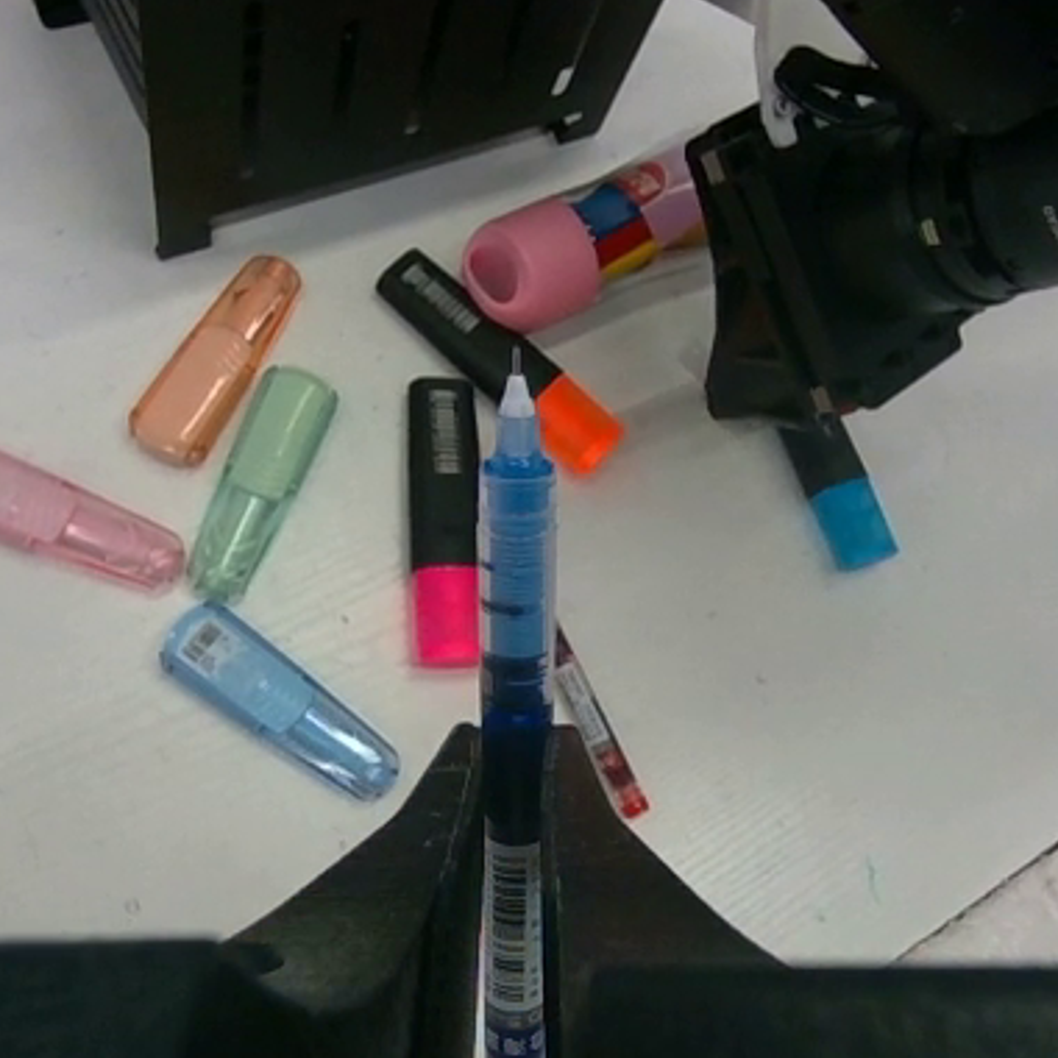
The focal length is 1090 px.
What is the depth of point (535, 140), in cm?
44.0
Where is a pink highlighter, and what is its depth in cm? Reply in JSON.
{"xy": [444, 558], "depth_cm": 37.0}
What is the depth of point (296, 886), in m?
0.346
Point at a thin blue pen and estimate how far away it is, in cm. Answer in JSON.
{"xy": [513, 566], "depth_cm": 13.3}
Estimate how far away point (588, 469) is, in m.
0.399
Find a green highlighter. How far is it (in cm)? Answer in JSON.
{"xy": [263, 477], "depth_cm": 36.1}
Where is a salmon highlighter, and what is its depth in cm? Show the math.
Position in the image: (212, 357)
Edges: (187, 336), (252, 380)
Size in the image = sqrt((252 - 187)^2 + (380 - 336)^2) = 78 px
Physical size ≈ 2.5 cm
Distance = focal length * physical size / size in the image = 1090 * 2.5 / 78 = 34.9 cm
